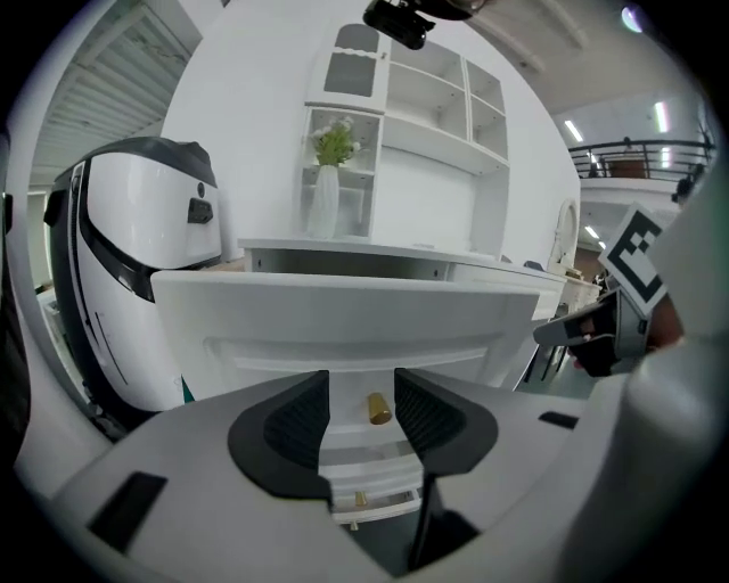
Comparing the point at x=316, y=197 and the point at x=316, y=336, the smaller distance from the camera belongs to the point at x=316, y=336.
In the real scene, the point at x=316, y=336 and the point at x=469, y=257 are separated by 32.8 cm, point to point.
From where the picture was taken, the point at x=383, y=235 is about 86.3 cm away.
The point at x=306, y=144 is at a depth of 46.8 cm.
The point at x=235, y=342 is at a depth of 11.2 cm.
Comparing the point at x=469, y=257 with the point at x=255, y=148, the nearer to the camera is the point at x=469, y=257.
